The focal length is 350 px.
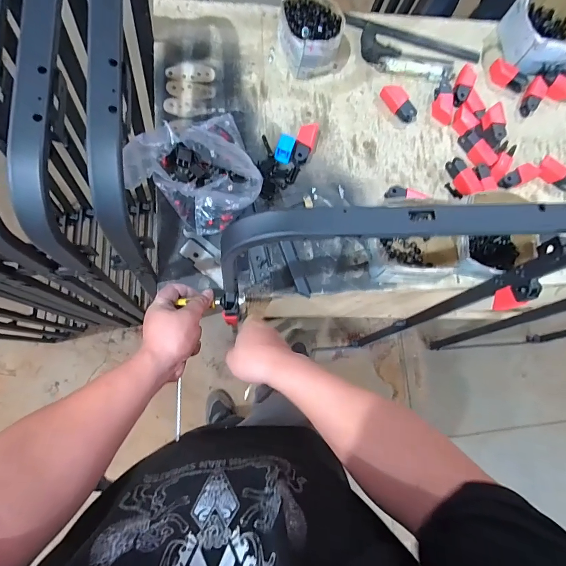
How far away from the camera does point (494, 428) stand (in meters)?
1.589

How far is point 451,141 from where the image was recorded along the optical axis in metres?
0.790

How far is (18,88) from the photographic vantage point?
33.1 centimetres

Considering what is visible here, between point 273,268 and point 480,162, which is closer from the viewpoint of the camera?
point 273,268

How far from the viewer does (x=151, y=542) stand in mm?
252

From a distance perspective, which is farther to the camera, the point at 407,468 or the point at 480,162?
the point at 480,162

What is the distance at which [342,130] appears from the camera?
29.37 inches

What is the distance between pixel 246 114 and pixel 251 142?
0.218 feet

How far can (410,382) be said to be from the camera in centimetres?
144.8

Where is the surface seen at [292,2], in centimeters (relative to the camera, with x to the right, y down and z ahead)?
(1.7, -54.9, 71.4)

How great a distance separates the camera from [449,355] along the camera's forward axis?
1436 mm

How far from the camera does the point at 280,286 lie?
64.5 cm

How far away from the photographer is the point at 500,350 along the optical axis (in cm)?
160.8

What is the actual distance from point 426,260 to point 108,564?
0.670m

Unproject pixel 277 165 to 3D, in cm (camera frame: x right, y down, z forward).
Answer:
(-1.1, -22.9, 69.6)

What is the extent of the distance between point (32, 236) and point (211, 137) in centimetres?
35.9

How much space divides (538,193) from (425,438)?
72.7cm

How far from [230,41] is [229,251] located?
2.005ft

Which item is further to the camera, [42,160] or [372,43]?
[372,43]

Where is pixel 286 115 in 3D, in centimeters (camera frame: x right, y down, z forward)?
(0.7, -34.2, 73.3)

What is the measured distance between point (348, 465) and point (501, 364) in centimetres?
158.1

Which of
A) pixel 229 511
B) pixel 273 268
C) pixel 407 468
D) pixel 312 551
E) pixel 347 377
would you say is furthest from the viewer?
pixel 347 377

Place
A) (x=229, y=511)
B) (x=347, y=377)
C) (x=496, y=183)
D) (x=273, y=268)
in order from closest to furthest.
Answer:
(x=229, y=511)
(x=273, y=268)
(x=496, y=183)
(x=347, y=377)
